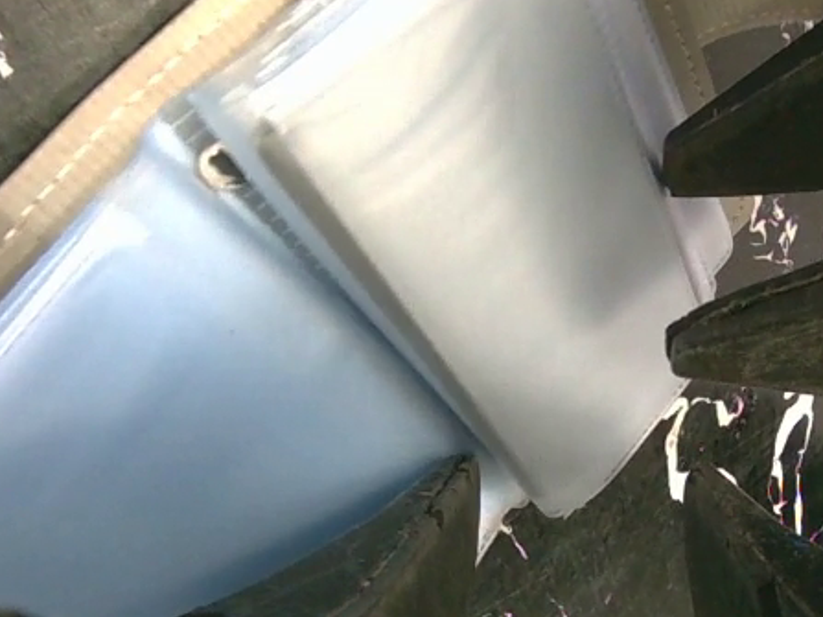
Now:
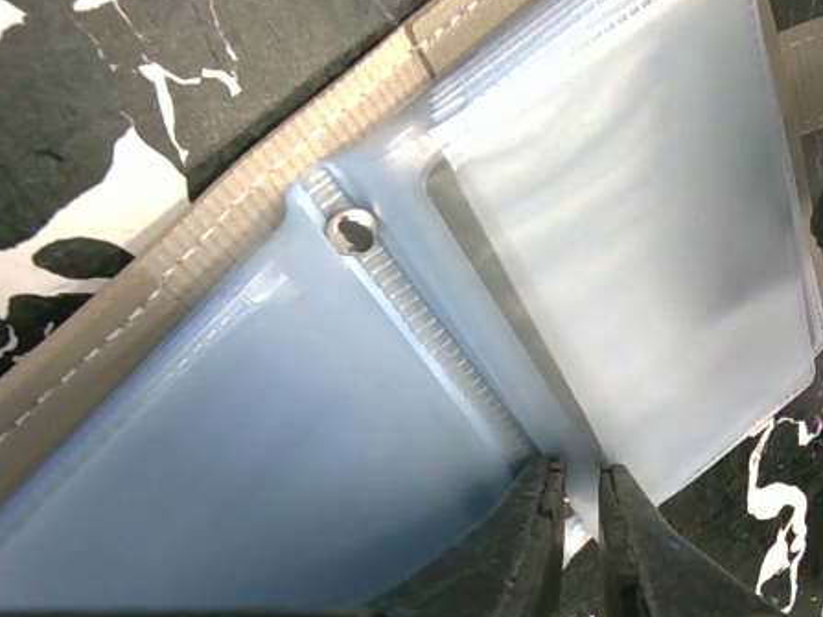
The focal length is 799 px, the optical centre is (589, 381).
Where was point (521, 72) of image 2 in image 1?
[325, 39]
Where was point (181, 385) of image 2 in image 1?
out of view
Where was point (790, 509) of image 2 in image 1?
hidden
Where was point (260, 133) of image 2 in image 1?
[44, 117]
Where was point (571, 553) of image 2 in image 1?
[484, 549]
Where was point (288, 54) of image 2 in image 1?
[64, 31]
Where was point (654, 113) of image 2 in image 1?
[485, 78]
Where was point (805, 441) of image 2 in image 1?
[726, 421]
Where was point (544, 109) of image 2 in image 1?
[356, 77]
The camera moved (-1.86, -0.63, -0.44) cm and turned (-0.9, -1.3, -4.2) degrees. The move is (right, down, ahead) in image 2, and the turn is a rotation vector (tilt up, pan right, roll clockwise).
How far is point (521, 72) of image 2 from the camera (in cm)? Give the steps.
In image 1: (325, 39)
Lens distortion: small
Corrected for the turn = (325, 39) rotated by (0.9, 1.3, 4.2) degrees = (369, 9)
Disparity in x = 369 − 521 = -152 px
Pixels from centre = 369 − 589 = -220 px
Depth = (focal length × move right − pixels from centre × move ahead) / disparity = (799 × (-1.86) − (-220) × (-0.44)) / (-152) = (-1486.14 − 96.8) / (-152) = -1582.94 / (-152) = 10.4 cm
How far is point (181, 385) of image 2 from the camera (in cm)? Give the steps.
In image 1: out of view, so can't triangulate
Depth ≈ 9.6 cm
